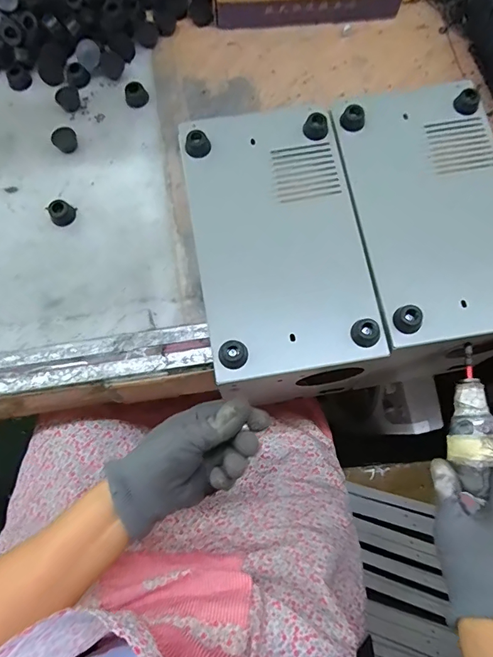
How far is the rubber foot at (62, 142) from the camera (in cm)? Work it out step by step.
Opposite edges: (65, 126), (65, 154)
True size ≈ 2.8 cm
Size in the image = 154 − 126 = 28 px
Focal length ≈ 420 px
Depth = focal length × true size ÷ size in the image = 420 × 2.8 ÷ 28 = 42.0 cm
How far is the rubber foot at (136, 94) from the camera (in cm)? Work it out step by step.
Opposite edges: (136, 81), (136, 108)
True size ≈ 2.9 cm
Size in the image = 108 − 81 = 27 px
Depth = focal length × true size ÷ size in the image = 420 × 2.9 ÷ 27 = 45.1 cm
